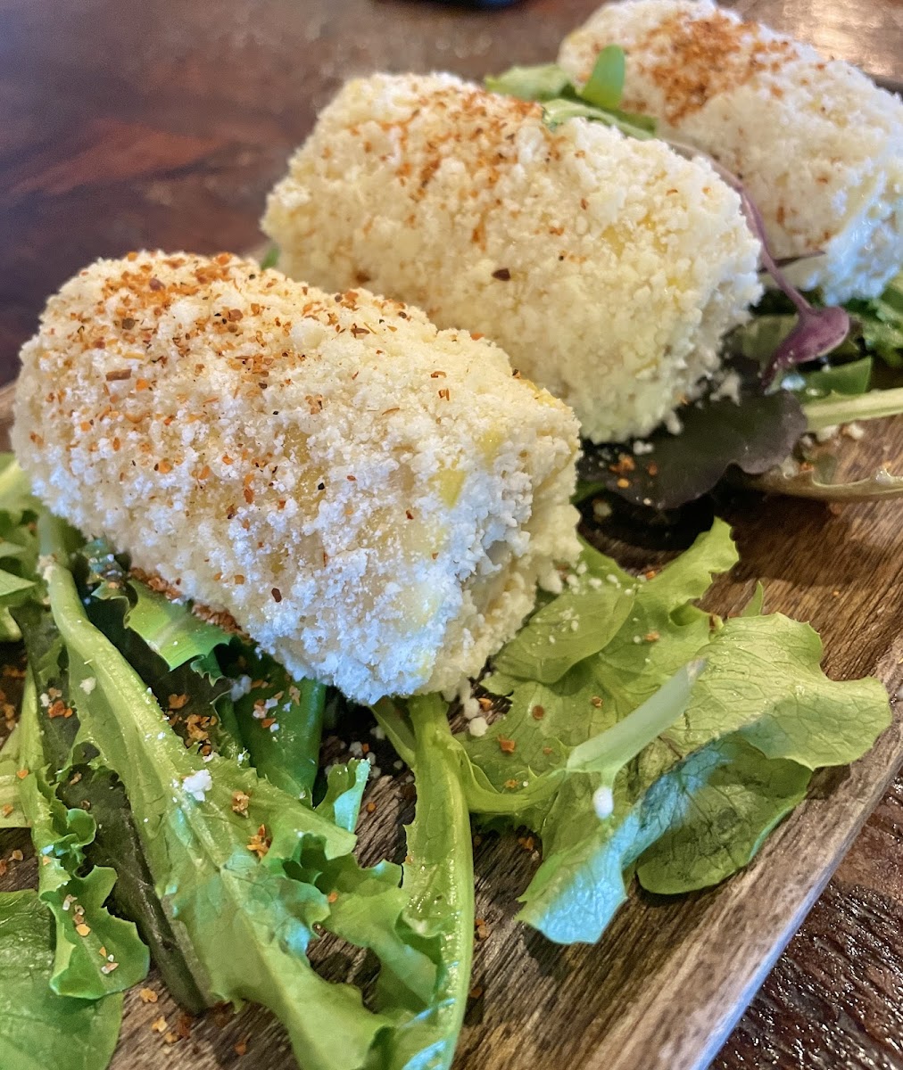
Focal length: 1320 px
- the corn on the cob at (x=301, y=462) camera distance: 6.7 inches
- the green lettuce leaf at (x=667, y=747) width, estimated: 1.9 inches
- distance camera to the green lettuce leaf at (x=667, y=747): 6.4 inches
